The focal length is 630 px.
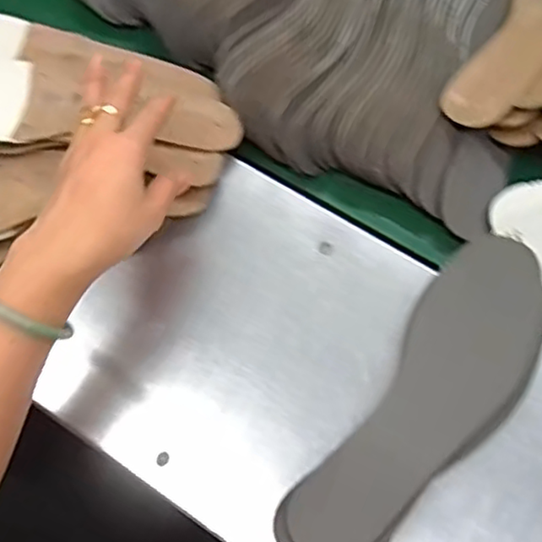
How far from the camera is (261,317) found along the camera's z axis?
471mm

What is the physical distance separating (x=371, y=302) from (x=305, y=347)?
0.203 ft

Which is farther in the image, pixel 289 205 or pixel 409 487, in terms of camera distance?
pixel 289 205

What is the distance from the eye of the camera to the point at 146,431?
447 mm

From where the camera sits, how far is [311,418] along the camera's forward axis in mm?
440

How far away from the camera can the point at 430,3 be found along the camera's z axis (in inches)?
21.77

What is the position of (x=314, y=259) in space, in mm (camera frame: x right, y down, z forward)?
(34, -9, 491)

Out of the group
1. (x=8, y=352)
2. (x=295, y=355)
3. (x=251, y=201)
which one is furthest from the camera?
(x=251, y=201)

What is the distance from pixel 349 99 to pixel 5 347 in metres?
0.332

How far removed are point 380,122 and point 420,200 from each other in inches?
2.90

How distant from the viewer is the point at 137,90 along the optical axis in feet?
1.505

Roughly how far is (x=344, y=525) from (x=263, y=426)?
89 mm

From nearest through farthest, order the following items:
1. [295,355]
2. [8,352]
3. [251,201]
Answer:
[8,352] → [295,355] → [251,201]

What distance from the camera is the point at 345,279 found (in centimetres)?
48.5

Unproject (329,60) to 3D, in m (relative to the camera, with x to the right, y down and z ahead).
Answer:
(0.051, -0.182, 0.547)

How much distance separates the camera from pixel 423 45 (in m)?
0.546

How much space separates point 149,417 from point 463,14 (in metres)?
0.432

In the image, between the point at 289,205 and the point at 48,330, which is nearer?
the point at 48,330

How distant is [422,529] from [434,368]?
0.106 m

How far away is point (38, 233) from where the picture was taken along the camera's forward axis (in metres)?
0.380

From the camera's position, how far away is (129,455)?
1.443 ft

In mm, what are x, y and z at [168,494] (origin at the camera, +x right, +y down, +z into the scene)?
(-68, 150, 428)

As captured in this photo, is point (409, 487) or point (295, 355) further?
point (295, 355)
